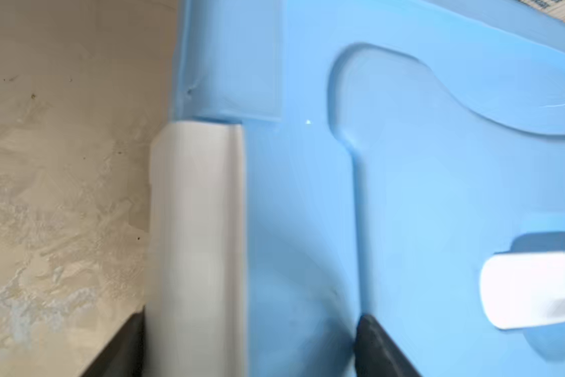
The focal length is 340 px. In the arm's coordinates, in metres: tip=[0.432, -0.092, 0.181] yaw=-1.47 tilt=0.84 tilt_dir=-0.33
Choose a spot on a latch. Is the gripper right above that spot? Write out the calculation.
Latch: pixel (198, 268)
Where the gripper would land: (250, 337)
Gap right in the picture ≈ -0.020 m
Gap up in the picture ≈ 0.018 m
Picture right, in the arm's axes = (cos(yaw), sin(yaw)) = (cos(-1.47), sin(-1.47)) = (0.101, -0.995)
Picture up, in the arm's axes = (-sin(yaw), cos(yaw)) = (0.995, 0.101)
Move = gap right × picture right + gap up × picture up = -0.020 × (0.101, -0.995) + 0.018 × (0.995, 0.101) = (0.016, 0.022) m
Goal = tip + move = (0.432, -0.092) + (0.016, 0.022) = (0.448, -0.070) m
Distance to move = √(0.016² + 0.022²) = 0.027 m
Lined up (within 0.02 m)? 0.027 ≥ 0.02, so no
